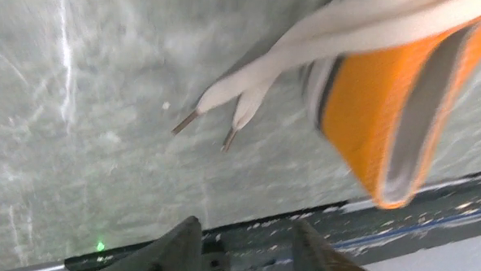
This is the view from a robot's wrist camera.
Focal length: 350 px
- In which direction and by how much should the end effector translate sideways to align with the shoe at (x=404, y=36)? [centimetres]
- Right: 5 centimetres
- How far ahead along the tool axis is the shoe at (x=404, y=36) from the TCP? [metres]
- 0.03 metres
